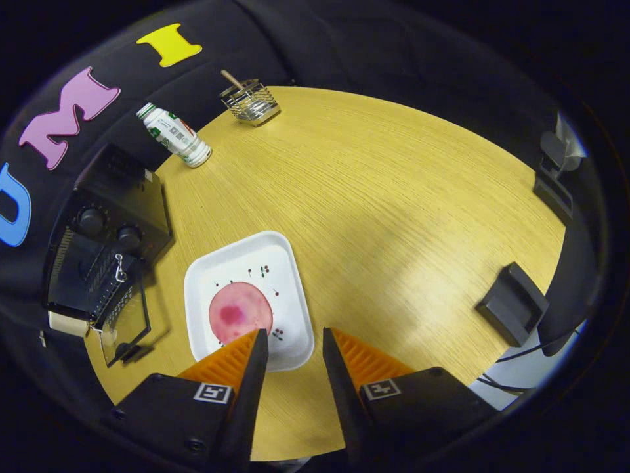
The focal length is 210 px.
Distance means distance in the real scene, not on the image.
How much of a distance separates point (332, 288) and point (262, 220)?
0.129 m

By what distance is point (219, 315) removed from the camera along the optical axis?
0.695 feet

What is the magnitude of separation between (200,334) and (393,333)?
216 millimetres

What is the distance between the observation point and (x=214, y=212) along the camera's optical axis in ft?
0.963

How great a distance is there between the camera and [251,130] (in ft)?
1.213

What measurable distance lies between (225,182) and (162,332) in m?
0.291

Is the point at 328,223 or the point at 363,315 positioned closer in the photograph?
the point at 363,315

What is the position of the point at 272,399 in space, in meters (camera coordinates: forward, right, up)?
(0.158, -0.039, -0.194)

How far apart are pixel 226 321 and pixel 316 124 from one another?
357mm

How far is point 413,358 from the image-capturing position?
150 mm

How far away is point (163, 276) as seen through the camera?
0.273m

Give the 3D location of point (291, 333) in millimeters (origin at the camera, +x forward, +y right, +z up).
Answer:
(188, -21, -107)

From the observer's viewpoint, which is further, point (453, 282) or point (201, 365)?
point (453, 282)

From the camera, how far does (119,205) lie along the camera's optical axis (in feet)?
0.618

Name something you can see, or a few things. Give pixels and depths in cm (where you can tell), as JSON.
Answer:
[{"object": "wire holder", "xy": [250, 102]}, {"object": "black toaster oven", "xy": [99, 243]}, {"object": "white square plate", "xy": [283, 302], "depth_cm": 20.5}, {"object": "small black block", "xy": [512, 303]}, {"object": "wooden table", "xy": [381, 209], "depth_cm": 22.1}, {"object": "white bottle", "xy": [174, 134], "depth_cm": 28.9}]

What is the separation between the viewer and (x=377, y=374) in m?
0.078

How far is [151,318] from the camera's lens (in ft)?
0.803

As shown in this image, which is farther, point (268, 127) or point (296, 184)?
point (268, 127)
